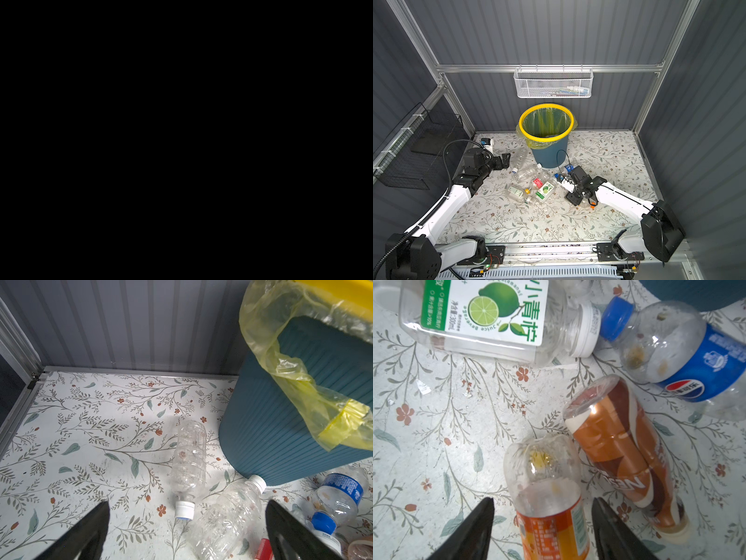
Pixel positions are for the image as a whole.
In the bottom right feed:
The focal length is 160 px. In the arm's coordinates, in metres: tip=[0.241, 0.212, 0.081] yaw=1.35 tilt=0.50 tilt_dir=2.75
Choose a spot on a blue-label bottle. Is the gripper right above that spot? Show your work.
Blue-label bottle: pixel (691, 360)
Spot straight below the gripper: (535, 469)
Error right in the picture ≈ 0.119 m
Error up in the picture ≈ 0.092 m
Picture right, in the arm's axes = (cos(yaw), sin(yaw)) = (cos(1.35), sin(1.35)) = (0.219, 0.976)
Picture up, in the arm's axes = (-sin(yaw), cos(yaw)) = (-0.976, 0.219)
Move = error right · picture right + error up · picture up = 0.119 · (0.219, 0.976) + 0.092 · (-0.976, 0.219) = (-0.064, 0.136) m
New position = tip + move = (0.241, 0.212) + (-0.064, 0.136) = (0.177, 0.348) m
Length of the move = √((-0.064)² + 0.136²) = 0.150 m
Lined up (within 0.02 m)? 0.150 ≥ 0.02, so no
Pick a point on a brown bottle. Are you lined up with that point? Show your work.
Brown bottle: pixel (618, 454)
Spot straight below the gripper: (535, 469)
Error right in the picture ≈ 0.057 m
Error up in the picture ≈ 0.026 m
Picture right, in the arm's axes = (cos(yaw), sin(yaw)) = (cos(1.35), sin(1.35)) = (0.219, 0.976)
Picture up, in the arm's axes = (-sin(yaw), cos(yaw)) = (-0.976, 0.219)
Move = error right · picture right + error up · picture up = 0.057 · (0.219, 0.976) + 0.026 · (-0.976, 0.219) = (-0.013, 0.061) m
New position = tip + move = (0.241, 0.212) + (-0.013, 0.061) = (0.228, 0.273) m
Length of the move = √((-0.013)² + 0.061²) = 0.062 m
Lined up (within 0.02 m)? 0.062 ≥ 0.02, so no
